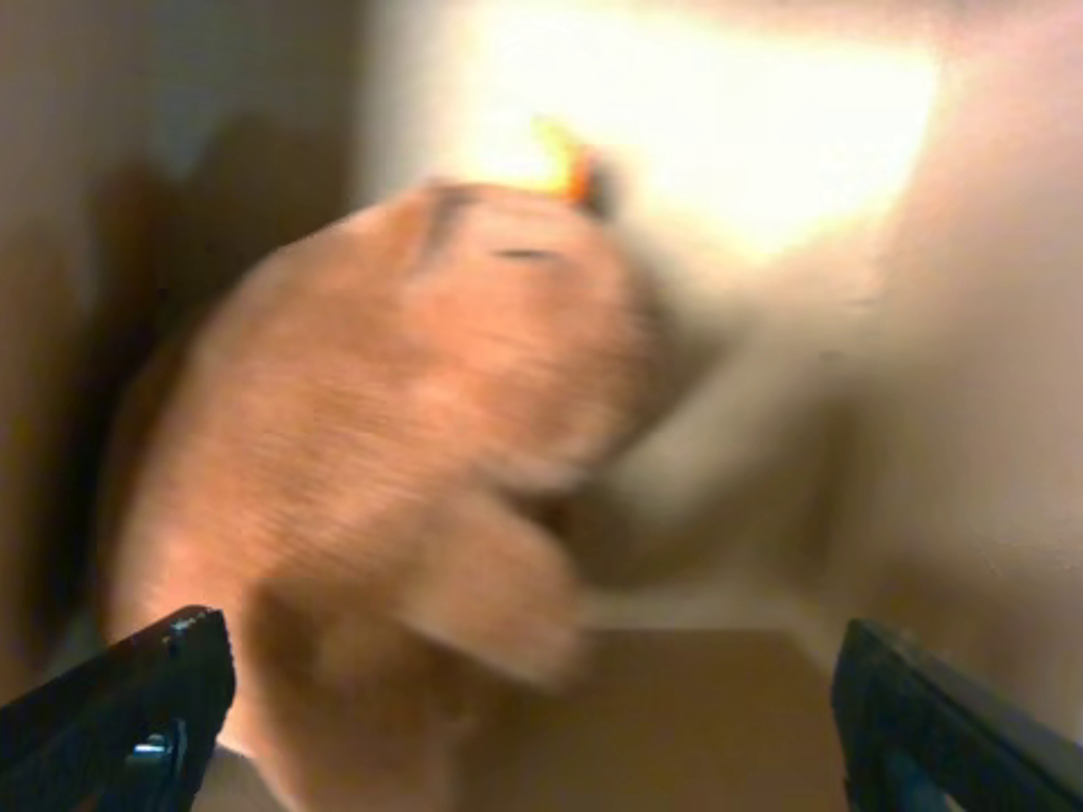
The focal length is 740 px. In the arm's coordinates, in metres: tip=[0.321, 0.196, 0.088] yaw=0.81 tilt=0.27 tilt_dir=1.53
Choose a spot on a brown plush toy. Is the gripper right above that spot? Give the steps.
Brown plush toy: at (398, 393)
Where the gripper would land: (499, 603)
Offset right in the image ≈ -0.014 m
Offset up in the image ≈ 0.031 m
Image right, in the arm's axes = (cos(yaw), sin(yaw)) = (cos(0.81), sin(0.81)) = (0.689, 0.724)
Image up, in the arm's axes = (-sin(yaw), cos(yaw)) = (-0.724, 0.689)
Move = offset right × image right + offset up × image up = -0.014 × (0.689, 0.724) + 0.031 × (-0.724, 0.689) = (-0.032, 0.011) m
Target = tip + move = (0.321, 0.196) + (-0.032, 0.011) = (0.289, 0.207) m
Distance to move = √((-0.032)² + 0.011²) = 0.034 m
Lined up (within 0.02 m)? 0.034 ≥ 0.02, so no
